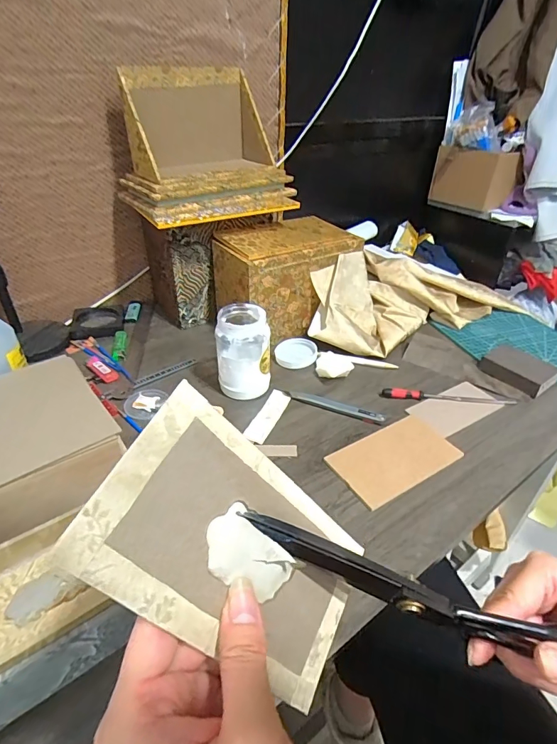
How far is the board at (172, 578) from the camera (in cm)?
20.4
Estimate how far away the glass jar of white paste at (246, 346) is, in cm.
61.2
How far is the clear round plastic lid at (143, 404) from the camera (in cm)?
60.2
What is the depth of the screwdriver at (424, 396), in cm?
62.8
